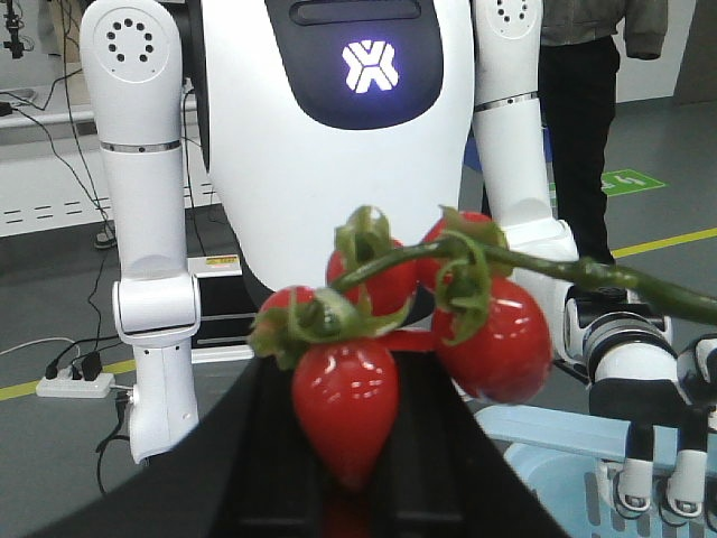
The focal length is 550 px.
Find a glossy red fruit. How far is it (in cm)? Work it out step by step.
Location: (501, 364)
Opposite edges: (449, 372), (545, 320)
Apparent size = √((545 − 449)² + (372 − 320)²) = 109 px
Real size ≈ 1.9 cm
Distance = focal length × real size ÷ apparent size = 550 × 1.9 ÷ 109 = 9.6 cm
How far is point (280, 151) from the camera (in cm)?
55.0
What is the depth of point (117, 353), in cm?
196.0
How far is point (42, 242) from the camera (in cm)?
275.7
